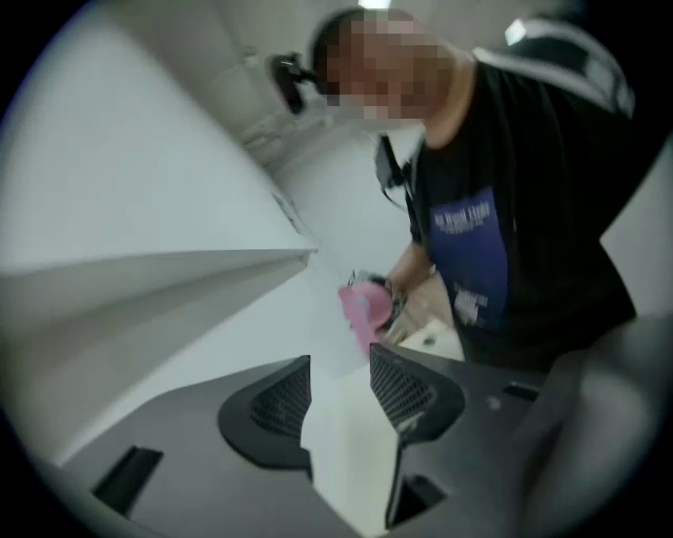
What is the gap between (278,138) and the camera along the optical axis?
1.77 meters

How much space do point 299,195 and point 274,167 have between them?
671 mm

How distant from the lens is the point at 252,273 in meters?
0.71

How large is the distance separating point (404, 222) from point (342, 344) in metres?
2.08

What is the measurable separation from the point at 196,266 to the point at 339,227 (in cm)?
217.9

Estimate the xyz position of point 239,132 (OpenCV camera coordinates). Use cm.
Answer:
(-112.9, -152.3, 128.9)

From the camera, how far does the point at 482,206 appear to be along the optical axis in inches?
6.08

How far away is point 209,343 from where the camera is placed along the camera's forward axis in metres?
0.33

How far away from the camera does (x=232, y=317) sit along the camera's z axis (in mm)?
453

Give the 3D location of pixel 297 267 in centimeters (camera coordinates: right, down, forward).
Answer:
(-36.3, -0.1, 133.6)

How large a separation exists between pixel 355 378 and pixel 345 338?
584 mm

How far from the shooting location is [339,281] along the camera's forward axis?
7.850ft

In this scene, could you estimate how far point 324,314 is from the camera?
1.21 m

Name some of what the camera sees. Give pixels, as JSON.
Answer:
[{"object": "pink bottle", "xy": [363, 312]}]

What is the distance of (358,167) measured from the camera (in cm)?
229.8

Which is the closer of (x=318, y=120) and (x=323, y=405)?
(x=323, y=405)

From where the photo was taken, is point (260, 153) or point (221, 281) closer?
point (221, 281)

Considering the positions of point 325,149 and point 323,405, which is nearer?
point 323,405
